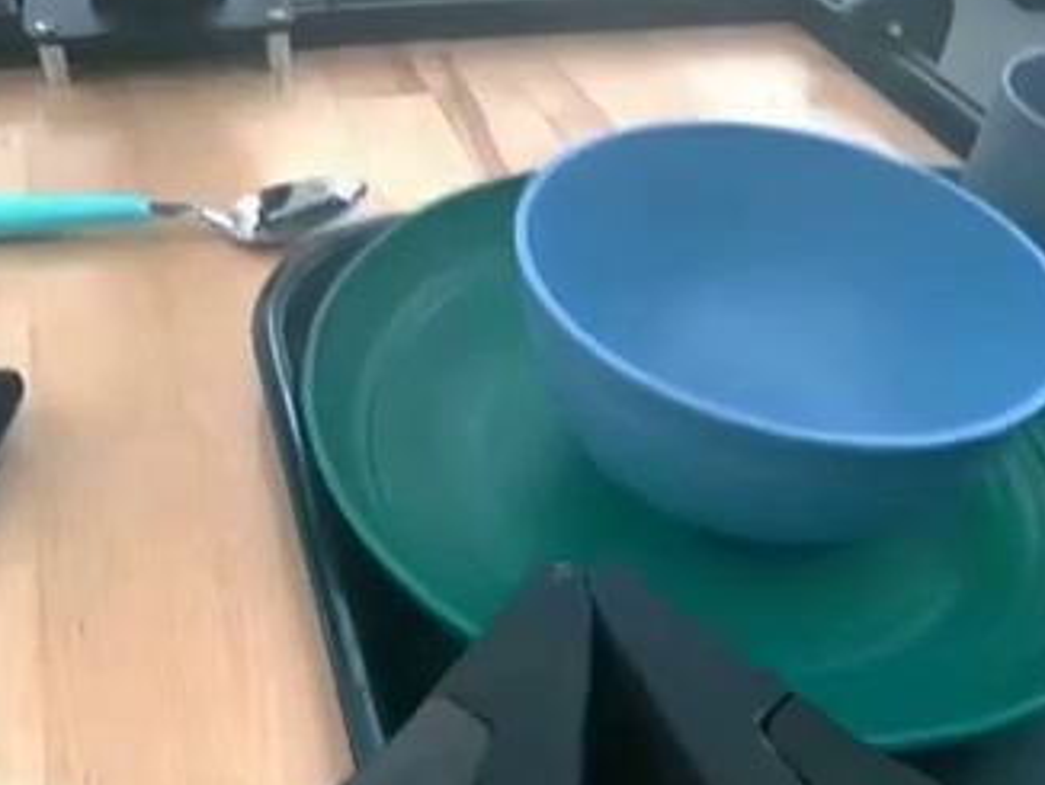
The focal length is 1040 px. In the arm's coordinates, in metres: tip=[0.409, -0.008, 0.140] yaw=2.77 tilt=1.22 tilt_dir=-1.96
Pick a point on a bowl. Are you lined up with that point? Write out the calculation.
Bowl: pixel (799, 322)
Where the gripper would land, going straight down: below the image
Error right in the image: about 0.095 m
Error up in the image: about 0.214 m
Image right, in the arm's axes = (cos(yaw), sin(yaw)) = (cos(2.77), sin(2.77)) = (-0.932, 0.363)
Image up, in the arm's axes = (-sin(yaw), cos(yaw)) = (-0.363, -0.932)
Move = error right * image right + error up * image up = 0.095 * (-0.932, 0.363) + 0.214 * (-0.363, -0.932) = (-0.166, -0.165) m
New position = tip + move = (0.409, -0.008) + (-0.166, -0.165) = (0.243, -0.173) m
Length of the move = sqrt((-0.166)^2 + (-0.165)^2) = 0.234 m
Lined up (within 0.02 m)? 0.234 >= 0.02, so no
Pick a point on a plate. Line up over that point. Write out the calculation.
Plate: pixel (427, 421)
Where the gripper would land, going straight down: below the image
Error right in the image: about -0.025 m
Error up in the image: about 0.181 m
Image right, in the arm's axes = (cos(yaw), sin(yaw)) = (cos(2.77), sin(2.77)) = (-0.932, 0.363)
Image up, in the arm's axes = (-sin(yaw), cos(yaw)) = (-0.363, -0.932)
Move = error right * image right + error up * image up = -0.025 * (-0.932, 0.363) + 0.181 * (-0.363, -0.932) = (-0.042, -0.178) m
New position = tip + move = (0.409, -0.008) + (-0.042, -0.178) = (0.367, -0.186) m
Length of the move = sqrt((-0.042)^2 + (-0.178)^2) = 0.183 m
Lined up before moving (within 0.02 m)? 0.183 >= 0.02, so no
